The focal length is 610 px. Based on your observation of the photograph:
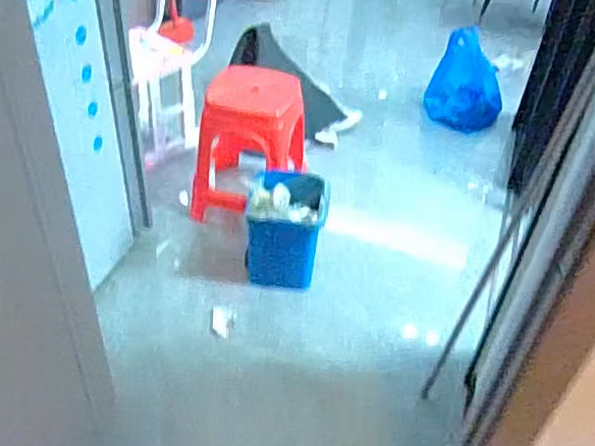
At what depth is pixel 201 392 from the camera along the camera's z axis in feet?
5.198

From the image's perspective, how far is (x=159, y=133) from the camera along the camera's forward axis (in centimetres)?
228.1

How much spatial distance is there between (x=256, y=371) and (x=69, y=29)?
0.979 metres

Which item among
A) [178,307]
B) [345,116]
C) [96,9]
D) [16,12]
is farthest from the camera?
[345,116]

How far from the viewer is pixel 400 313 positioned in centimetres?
180.3

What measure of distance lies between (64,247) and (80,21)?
0.609 metres

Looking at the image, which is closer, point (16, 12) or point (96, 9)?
point (16, 12)

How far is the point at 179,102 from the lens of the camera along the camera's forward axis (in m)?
2.281

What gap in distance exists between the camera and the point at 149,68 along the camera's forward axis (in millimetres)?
2178

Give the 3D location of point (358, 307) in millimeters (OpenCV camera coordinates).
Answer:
(183, 253, 1836)

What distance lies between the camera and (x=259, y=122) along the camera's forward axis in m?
1.903

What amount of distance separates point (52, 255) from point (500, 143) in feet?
7.188

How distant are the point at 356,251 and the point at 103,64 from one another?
91.2 cm

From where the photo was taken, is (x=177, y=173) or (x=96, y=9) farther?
(x=177, y=173)

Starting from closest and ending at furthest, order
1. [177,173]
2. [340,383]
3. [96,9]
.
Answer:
[96,9] < [340,383] < [177,173]

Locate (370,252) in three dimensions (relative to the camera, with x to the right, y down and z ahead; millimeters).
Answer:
(227, 90, 1898)

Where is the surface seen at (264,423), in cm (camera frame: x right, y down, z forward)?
(-8.3, 50.4, 153.2)

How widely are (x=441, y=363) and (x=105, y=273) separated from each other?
0.981 meters

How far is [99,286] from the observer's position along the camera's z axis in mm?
1796

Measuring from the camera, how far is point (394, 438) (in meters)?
1.526

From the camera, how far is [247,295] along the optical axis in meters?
1.849

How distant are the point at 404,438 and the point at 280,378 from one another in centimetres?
35.7
